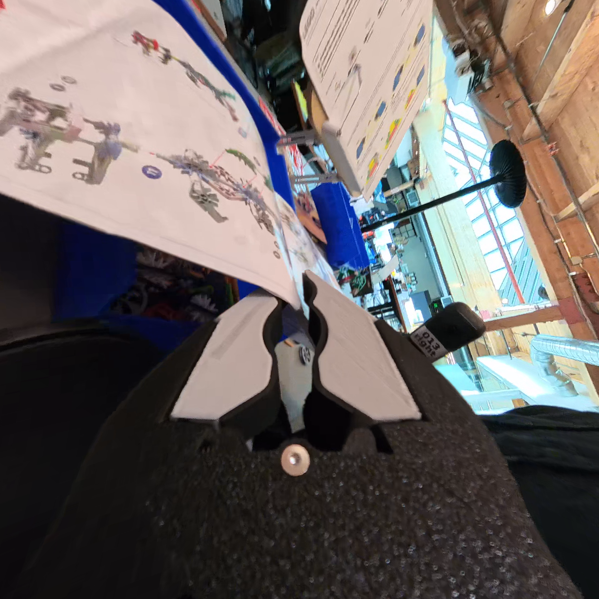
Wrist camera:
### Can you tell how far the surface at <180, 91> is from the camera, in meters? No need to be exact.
Roughly 0.13 meters from the viewpoint.

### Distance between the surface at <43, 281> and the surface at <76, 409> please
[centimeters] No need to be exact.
Roughly 12 centimeters.

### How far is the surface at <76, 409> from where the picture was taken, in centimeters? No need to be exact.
Looks like 10 centimeters.

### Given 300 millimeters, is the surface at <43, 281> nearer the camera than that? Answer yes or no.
Yes.

